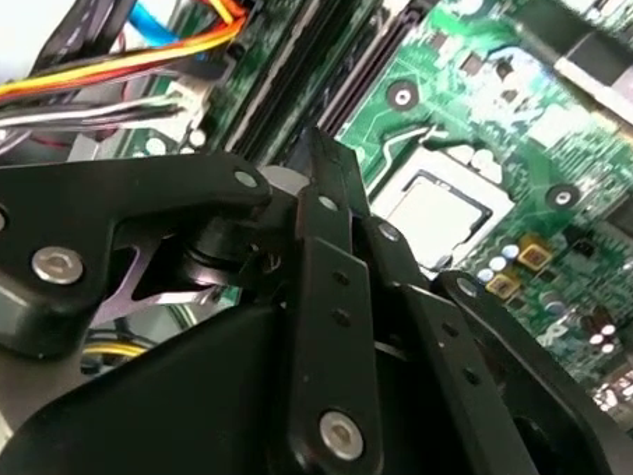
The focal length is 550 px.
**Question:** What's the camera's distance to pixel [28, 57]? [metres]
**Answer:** 0.219 metres

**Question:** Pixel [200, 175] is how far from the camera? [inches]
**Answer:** 4.2 inches

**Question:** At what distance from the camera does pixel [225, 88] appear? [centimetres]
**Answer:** 20.2 centimetres

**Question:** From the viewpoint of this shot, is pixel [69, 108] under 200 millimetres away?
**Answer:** yes

